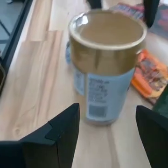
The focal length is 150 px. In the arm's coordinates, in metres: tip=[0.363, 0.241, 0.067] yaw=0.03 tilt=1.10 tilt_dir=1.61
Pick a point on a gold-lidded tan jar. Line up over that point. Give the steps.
Gold-lidded tan jar: at (103, 65)
Going straight down, the gripper lands at: (106, 147)
Offset right in the picture ≈ -0.003 m
Offset up in the picture ≈ 0.020 m
Picture right, in the arm's axes = (cos(yaw), sin(yaw)) = (cos(0.03), sin(0.03)) = (1.000, 0.030)
Picture up, in the arm's axes = (-sin(yaw), cos(yaw)) = (-0.030, 1.000)
Move = offset right · picture right + offset up · picture up = -0.003 · (1.000, 0.030) + 0.020 · (-0.030, 1.000) = (-0.004, 0.020) m
Target = tip + move = (0.363, 0.241) + (-0.004, 0.020) = (0.359, 0.261) m
Distance to move = √((-0.004)² + 0.020²) = 0.02040 m
Lined up already (within 0.02 m)? 0.02040 ≥ 0.02, so no
